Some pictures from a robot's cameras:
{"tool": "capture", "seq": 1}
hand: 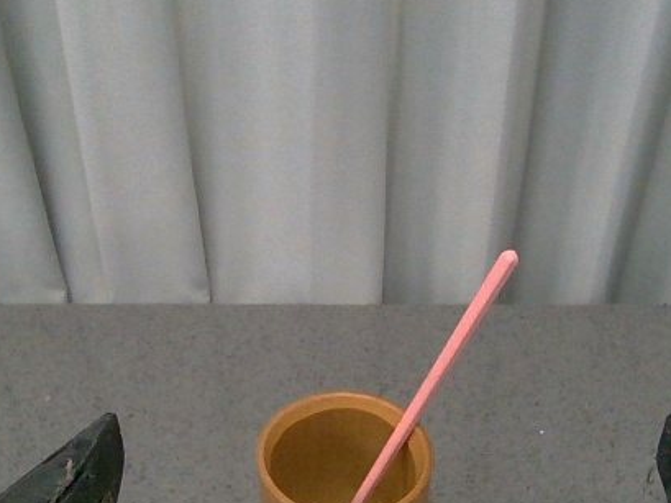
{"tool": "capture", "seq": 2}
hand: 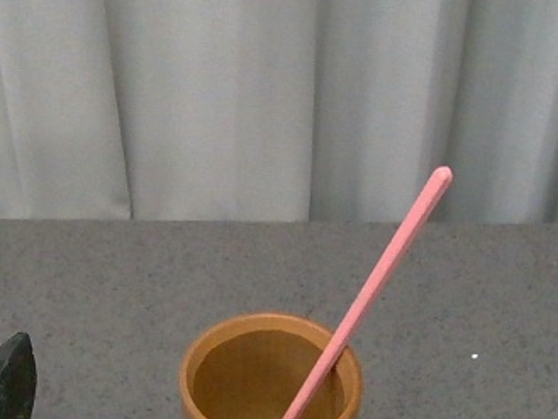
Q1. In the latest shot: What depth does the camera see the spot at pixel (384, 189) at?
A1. 64.2 cm.

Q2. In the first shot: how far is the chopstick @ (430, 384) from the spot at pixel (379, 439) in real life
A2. 4.9 cm.

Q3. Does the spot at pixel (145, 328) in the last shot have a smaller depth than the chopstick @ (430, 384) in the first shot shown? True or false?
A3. False.

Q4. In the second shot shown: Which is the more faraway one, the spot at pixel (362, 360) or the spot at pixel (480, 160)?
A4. The spot at pixel (480, 160).

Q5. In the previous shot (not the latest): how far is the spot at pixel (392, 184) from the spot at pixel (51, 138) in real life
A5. 30.9 cm.

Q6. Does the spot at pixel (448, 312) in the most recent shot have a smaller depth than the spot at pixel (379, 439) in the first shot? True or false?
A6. False.

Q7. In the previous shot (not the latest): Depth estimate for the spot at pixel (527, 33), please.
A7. 53.8 cm.

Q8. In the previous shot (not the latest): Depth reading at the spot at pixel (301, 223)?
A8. 59.3 cm.

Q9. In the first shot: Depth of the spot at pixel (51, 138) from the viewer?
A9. 57.4 cm.

